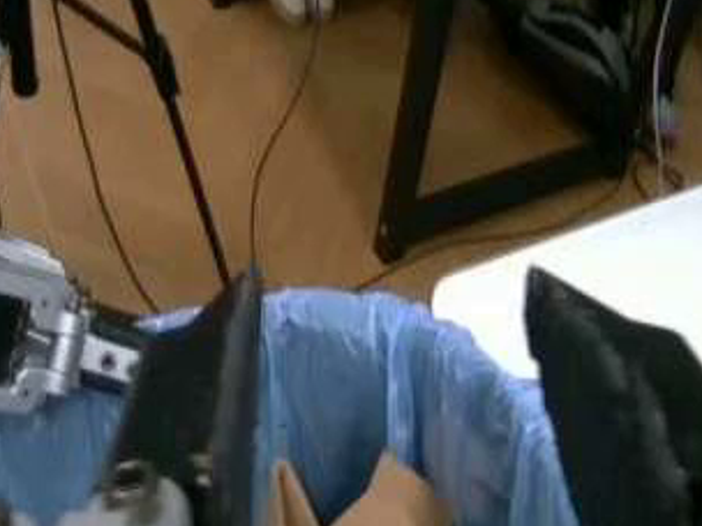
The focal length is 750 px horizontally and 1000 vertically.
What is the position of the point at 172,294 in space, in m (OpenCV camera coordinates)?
(-0.354, 0.046, 1.472)

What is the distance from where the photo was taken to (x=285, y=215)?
5.502 feet

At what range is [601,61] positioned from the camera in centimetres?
195.3

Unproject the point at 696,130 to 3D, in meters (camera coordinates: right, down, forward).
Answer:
(0.992, -0.285, 2.210)

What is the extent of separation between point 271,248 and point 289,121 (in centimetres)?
37.7

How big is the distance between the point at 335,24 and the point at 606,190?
0.838 m

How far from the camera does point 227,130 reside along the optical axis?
1827 mm

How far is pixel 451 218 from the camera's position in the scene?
5.569ft

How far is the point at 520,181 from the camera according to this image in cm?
179.7

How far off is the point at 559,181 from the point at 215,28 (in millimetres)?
972

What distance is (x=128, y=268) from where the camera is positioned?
1495mm

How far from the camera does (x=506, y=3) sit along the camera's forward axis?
2148mm

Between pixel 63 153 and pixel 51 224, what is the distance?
190 millimetres

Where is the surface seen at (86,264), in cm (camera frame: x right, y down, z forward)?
(-52.7, 0.1, 147.3)

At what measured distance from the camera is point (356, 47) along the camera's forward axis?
2164mm

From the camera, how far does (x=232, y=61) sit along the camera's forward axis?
2.006 metres

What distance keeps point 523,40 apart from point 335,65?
1.651ft
